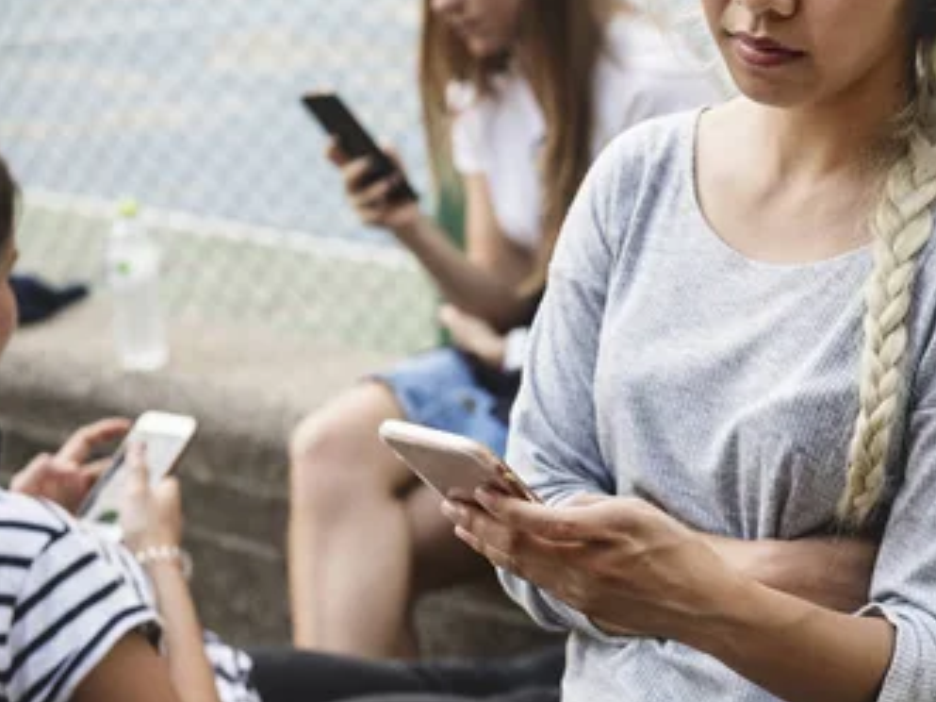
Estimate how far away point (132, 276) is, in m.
4.094
